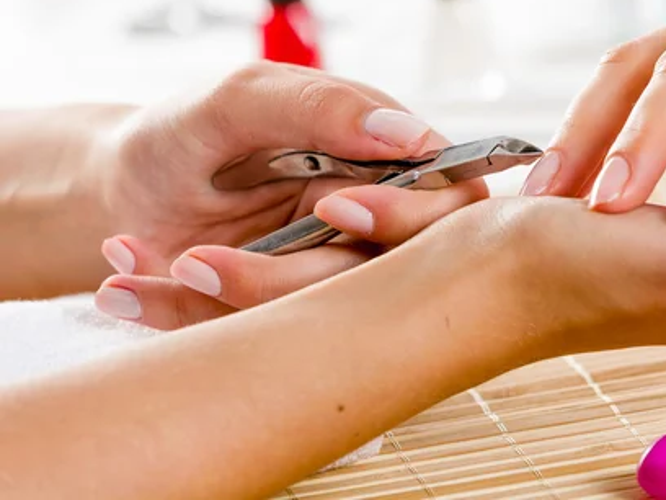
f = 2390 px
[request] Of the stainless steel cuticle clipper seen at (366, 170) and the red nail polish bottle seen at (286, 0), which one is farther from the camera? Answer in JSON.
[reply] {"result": "red nail polish bottle"}
